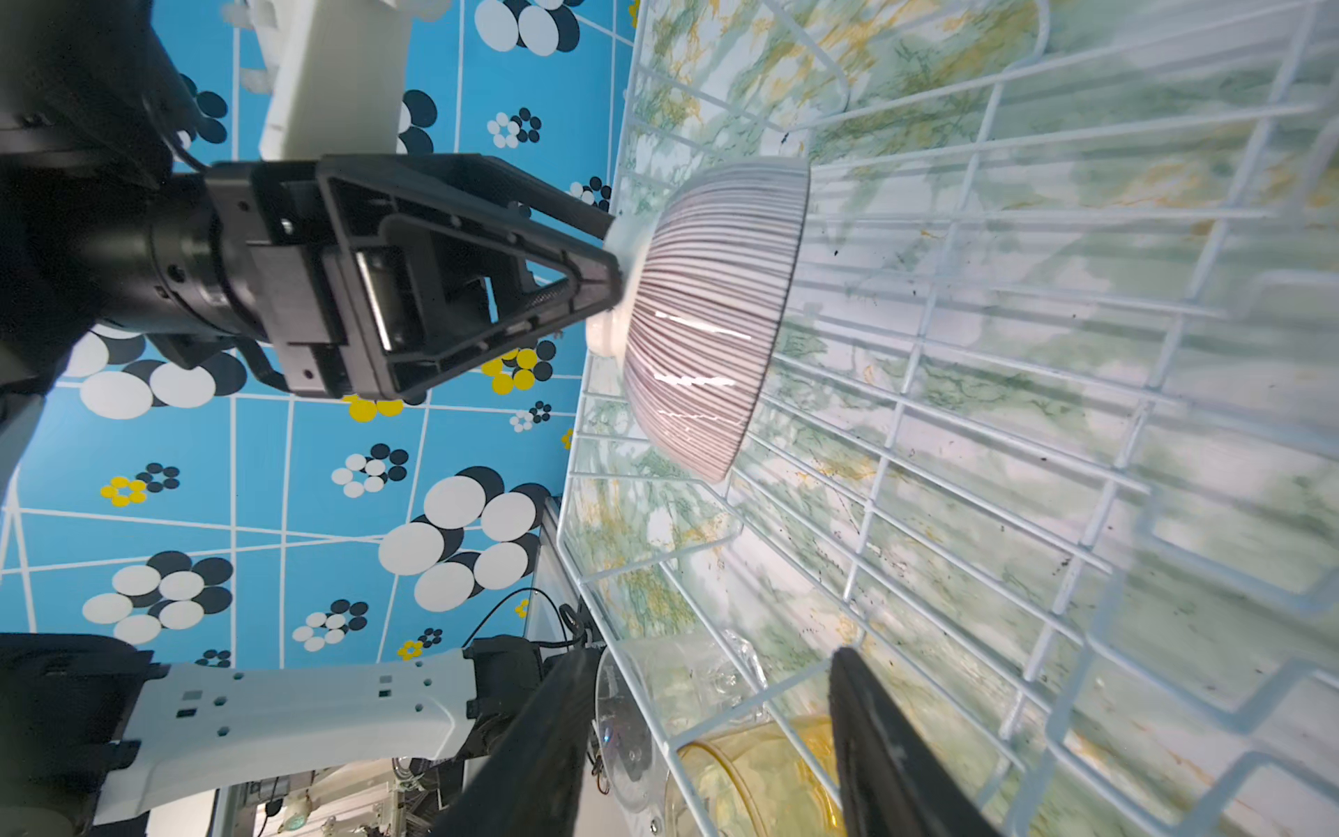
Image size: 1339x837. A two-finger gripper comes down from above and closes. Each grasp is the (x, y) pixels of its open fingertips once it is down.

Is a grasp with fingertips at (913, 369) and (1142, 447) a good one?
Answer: No

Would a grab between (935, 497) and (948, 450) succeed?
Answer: Yes

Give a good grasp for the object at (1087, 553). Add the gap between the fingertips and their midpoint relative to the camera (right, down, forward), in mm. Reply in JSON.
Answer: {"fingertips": [[990, 534], [1020, 471]], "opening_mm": 28, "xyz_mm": [121, 37, 192]}

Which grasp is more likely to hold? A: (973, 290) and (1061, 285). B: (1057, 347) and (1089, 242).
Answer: B

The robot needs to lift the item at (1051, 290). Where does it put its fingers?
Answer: [[1016, 325], [1043, 253]]

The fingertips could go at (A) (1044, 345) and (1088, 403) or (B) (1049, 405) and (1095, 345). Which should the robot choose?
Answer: B

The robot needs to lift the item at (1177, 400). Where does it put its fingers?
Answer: [[1052, 407], [1079, 338]]

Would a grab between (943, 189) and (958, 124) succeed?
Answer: Yes

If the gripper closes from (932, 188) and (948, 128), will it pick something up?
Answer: Yes

